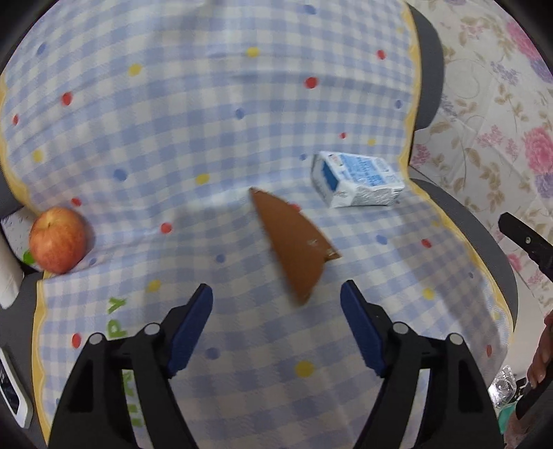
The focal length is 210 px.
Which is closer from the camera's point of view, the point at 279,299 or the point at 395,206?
the point at 279,299

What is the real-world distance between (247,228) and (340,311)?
11.7 centimetres

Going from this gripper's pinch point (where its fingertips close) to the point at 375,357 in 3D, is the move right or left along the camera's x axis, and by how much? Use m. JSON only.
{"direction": "right", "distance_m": 0.038}

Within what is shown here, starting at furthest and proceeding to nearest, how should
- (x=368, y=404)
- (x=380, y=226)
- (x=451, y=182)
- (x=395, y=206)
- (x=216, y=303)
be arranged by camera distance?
(x=451, y=182)
(x=395, y=206)
(x=380, y=226)
(x=216, y=303)
(x=368, y=404)

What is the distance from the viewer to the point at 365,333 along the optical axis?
3.06 inches

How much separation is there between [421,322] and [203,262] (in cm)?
20.7

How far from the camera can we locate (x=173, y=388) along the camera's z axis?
9.9 centimetres

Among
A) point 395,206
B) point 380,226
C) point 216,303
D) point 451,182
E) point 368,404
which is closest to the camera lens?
point 368,404

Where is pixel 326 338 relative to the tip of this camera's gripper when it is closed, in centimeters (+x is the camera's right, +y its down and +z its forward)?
(3.6, 3.9, 0.3)

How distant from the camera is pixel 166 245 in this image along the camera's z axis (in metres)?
0.19

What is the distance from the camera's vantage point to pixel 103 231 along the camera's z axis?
197 millimetres

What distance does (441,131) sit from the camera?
344mm

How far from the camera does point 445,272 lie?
188 mm

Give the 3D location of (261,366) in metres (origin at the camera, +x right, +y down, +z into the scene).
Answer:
(-0.009, 0.089, 0.121)

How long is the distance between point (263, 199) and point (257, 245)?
5.8 cm

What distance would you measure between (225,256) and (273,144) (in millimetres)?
136

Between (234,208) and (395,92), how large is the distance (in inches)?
11.17

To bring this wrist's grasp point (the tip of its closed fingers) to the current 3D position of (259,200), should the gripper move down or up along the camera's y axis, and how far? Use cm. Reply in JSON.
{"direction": "up", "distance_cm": 6.9}

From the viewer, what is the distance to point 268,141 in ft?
0.74

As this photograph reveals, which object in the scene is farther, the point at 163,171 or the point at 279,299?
the point at 163,171

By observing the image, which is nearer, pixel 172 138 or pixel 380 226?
pixel 172 138

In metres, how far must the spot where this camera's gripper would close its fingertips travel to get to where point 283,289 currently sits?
0.03

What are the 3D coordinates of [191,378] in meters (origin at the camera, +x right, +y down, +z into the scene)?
(-0.054, 0.094, 0.105)

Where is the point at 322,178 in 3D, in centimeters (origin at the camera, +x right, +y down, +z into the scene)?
(5.6, -6.5, 24.6)

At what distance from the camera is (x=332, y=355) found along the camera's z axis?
12.5 centimetres

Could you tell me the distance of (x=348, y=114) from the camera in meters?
0.23

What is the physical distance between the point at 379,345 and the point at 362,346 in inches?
0.55
